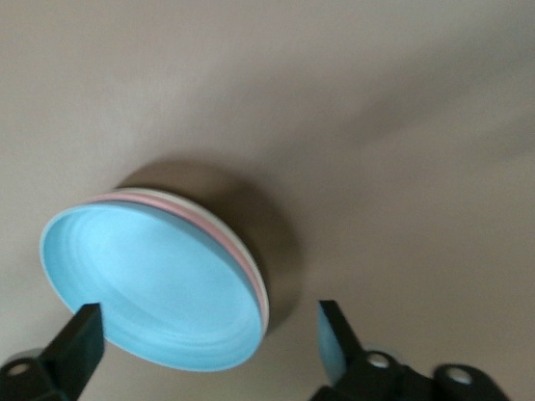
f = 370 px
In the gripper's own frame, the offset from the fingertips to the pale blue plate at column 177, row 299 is 38 mm to the left, 67 mm down and 148 mm forward.
